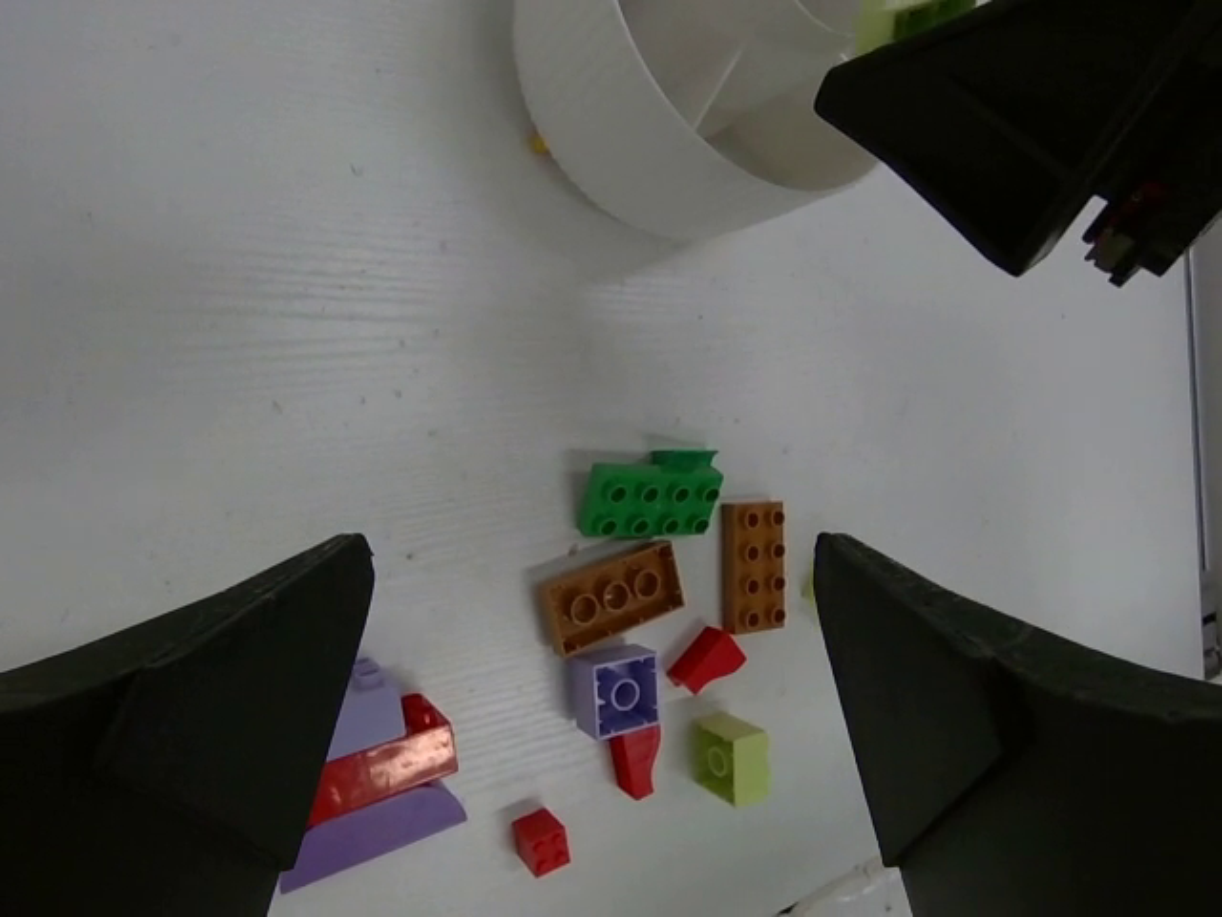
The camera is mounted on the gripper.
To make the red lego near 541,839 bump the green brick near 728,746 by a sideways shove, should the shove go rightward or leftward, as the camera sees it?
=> rightward
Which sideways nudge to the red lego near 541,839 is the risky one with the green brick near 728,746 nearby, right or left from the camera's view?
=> right
